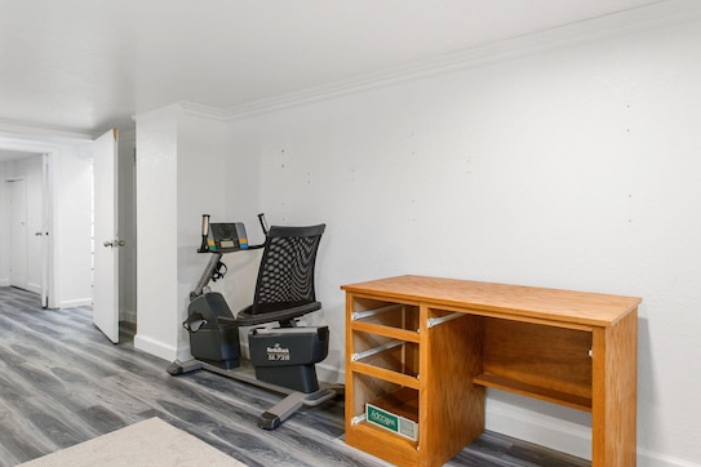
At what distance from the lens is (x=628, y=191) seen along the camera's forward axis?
2116mm

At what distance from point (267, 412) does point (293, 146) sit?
1874 mm

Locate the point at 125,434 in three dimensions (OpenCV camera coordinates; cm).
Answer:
(-120, 107, 237)

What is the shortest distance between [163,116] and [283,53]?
1.65 meters

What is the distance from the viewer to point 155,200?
378 cm

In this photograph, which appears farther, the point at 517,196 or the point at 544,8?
the point at 517,196

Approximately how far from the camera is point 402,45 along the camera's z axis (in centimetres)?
242

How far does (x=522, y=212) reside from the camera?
2.41 metres

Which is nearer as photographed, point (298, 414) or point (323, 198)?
point (298, 414)

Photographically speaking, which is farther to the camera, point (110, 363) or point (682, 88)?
point (110, 363)

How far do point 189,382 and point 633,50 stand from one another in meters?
3.27

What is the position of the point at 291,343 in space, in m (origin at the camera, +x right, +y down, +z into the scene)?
(-0.36, 0.67, 2.73)

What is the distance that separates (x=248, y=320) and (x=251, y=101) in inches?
71.6

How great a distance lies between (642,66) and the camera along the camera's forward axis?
208cm

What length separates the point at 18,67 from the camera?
2652 mm

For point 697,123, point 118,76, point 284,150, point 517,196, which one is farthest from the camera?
point 284,150

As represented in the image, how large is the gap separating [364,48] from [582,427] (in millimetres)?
2225

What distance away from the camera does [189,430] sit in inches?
96.5

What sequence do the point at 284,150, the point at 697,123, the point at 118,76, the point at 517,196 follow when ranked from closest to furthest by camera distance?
1. the point at 697,123
2. the point at 517,196
3. the point at 118,76
4. the point at 284,150

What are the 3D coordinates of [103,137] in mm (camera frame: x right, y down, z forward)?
(-2387, -930, 4278)

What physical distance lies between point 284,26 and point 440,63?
0.95 metres

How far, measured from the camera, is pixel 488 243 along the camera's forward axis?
8.24 ft

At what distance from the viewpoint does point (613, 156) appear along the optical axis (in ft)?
7.04
